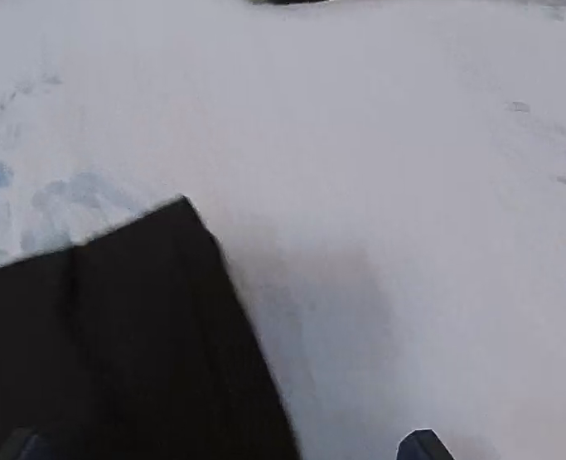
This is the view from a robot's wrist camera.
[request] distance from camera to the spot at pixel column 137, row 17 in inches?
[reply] 12.9 inches.
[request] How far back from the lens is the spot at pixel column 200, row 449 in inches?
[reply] 6.5 inches.
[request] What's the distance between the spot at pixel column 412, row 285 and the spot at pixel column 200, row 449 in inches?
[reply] 4.2 inches.
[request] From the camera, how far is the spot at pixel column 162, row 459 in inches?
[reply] 6.4 inches.
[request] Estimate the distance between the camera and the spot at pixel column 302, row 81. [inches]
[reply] 10.8 inches.
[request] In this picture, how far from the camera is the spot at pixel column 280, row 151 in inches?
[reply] 9.8 inches.
